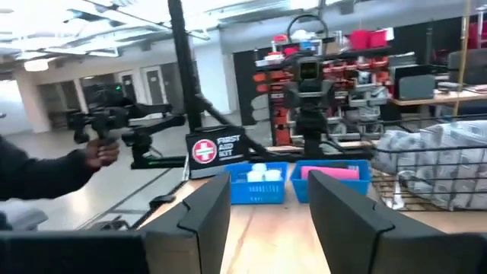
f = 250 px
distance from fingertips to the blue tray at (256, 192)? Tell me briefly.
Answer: approx 40.9 centimeters
